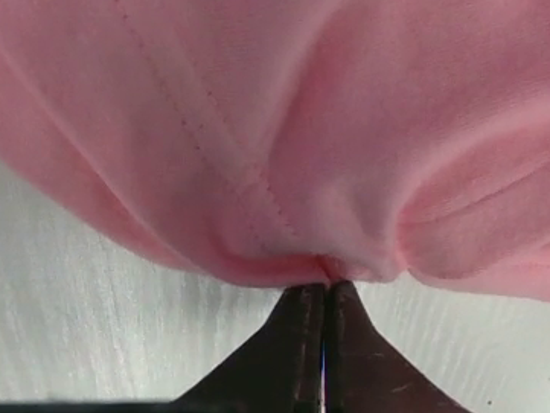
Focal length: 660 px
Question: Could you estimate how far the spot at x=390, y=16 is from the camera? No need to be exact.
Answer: 10cm.

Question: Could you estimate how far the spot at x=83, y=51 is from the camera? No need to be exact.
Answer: 10cm.

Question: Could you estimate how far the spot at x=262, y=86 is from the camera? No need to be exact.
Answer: 11cm.

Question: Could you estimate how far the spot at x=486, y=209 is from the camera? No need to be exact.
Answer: 13cm.

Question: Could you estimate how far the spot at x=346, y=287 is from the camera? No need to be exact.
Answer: 13cm.

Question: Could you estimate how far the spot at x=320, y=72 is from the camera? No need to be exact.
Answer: 11cm.

